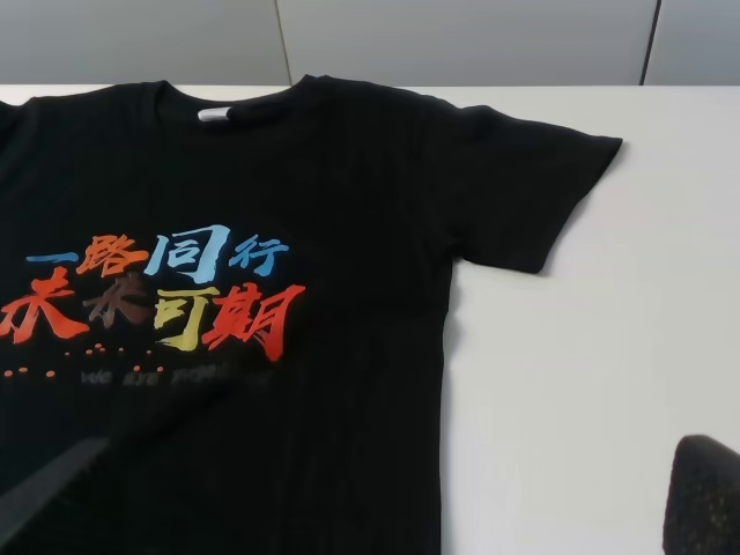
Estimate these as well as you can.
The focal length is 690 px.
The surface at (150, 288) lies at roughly 0.497 m from the camera.
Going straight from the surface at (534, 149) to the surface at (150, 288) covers 0.320 m.
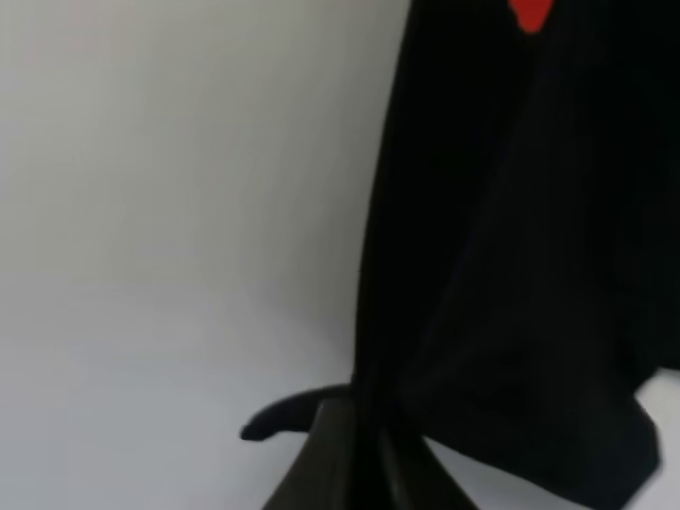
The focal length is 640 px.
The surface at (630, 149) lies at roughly 0.257 m from the camera.
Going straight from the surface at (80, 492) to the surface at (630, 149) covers 0.271 m.
